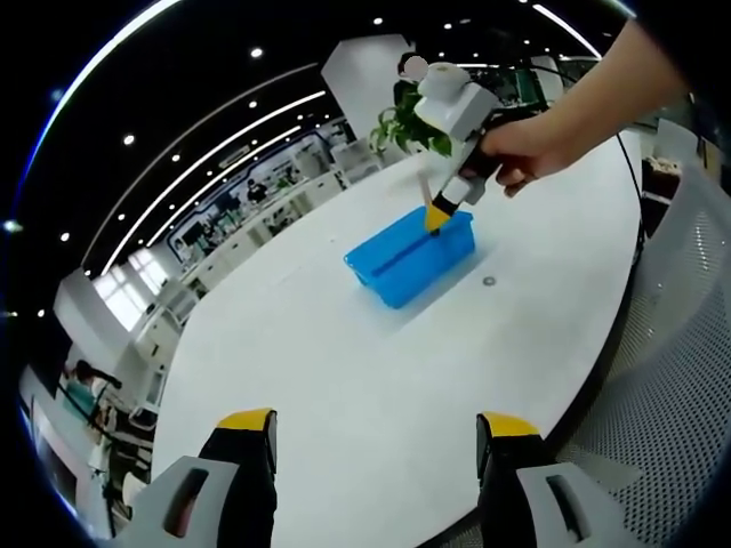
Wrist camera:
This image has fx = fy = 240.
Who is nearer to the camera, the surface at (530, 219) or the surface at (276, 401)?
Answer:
the surface at (276, 401)
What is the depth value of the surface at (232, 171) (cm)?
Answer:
390 centimeters
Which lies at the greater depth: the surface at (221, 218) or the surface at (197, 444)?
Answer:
the surface at (221, 218)
